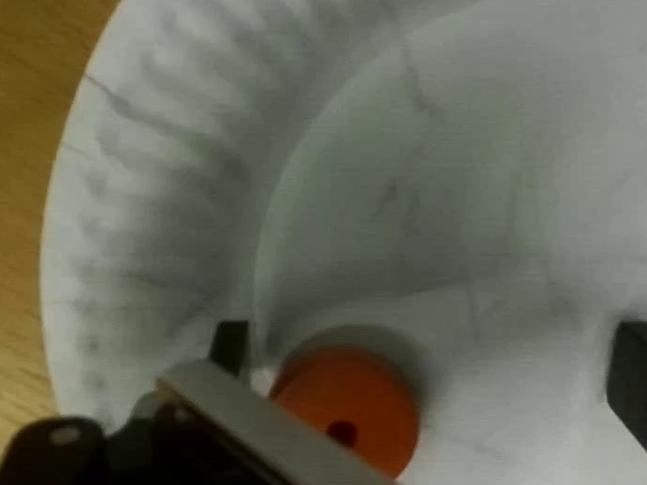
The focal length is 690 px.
<question>The disc at <353, 399> closer than 27 centimetres to the lens? True or false?</question>
<answer>True.</answer>
<question>What's the camera's distance to the spot at pixel <66, 225>? Round it. Spell it out.</question>
<answer>Sixteen centimetres.</answer>
<question>How far from the camera would you say the spot at pixel <189, 184> is? Round it. Spell it out.</question>
<answer>Sixteen centimetres.</answer>
<question>The spot at pixel <44, 303> is how far from the camera? Round it. Spell it out.</question>
<answer>Sixteen centimetres.</answer>
<question>Depth reading at the spot at pixel <330, 166>? Round it. Spell it out.</question>
<answer>Sixteen centimetres.</answer>
